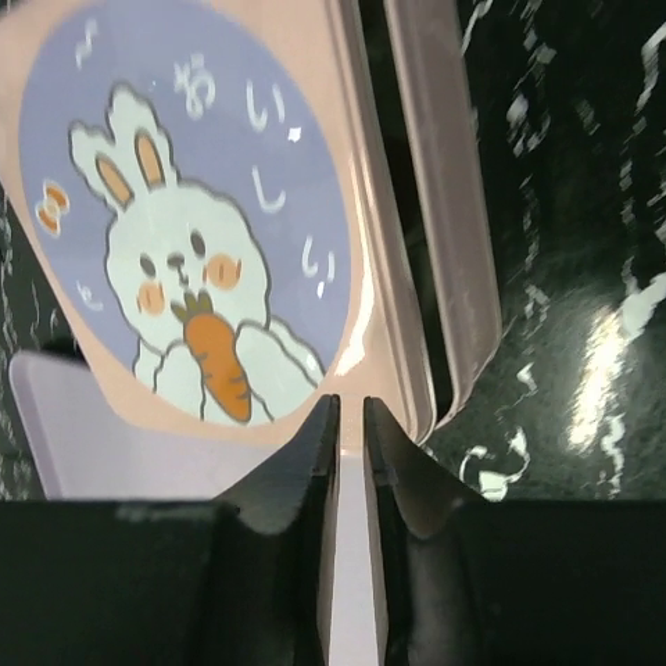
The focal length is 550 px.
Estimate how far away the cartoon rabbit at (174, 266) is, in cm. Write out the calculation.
Physical size ≈ 12.4 cm
Edges: (105, 132), (256, 424)
Size in the image = √((256 - 105)² + (424 - 132)²) = 329 px
Distance = focal length · physical size / size in the image = 550 · 12.4 / 329 = 20.7 cm
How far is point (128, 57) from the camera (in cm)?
18.0
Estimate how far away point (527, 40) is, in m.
0.18
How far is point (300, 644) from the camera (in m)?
0.07
